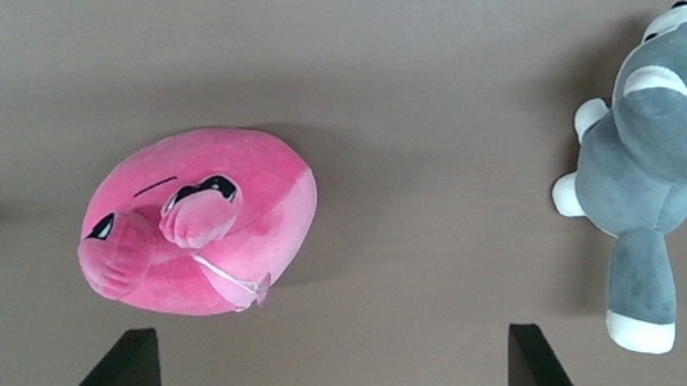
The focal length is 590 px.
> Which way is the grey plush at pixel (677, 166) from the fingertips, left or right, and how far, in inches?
9.2 inches to the right
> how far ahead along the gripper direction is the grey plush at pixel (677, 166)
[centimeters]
26.2 centimeters
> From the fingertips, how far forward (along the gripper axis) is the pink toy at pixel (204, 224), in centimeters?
20.0 centimeters
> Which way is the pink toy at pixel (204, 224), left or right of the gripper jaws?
left
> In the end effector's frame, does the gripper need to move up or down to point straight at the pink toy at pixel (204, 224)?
down
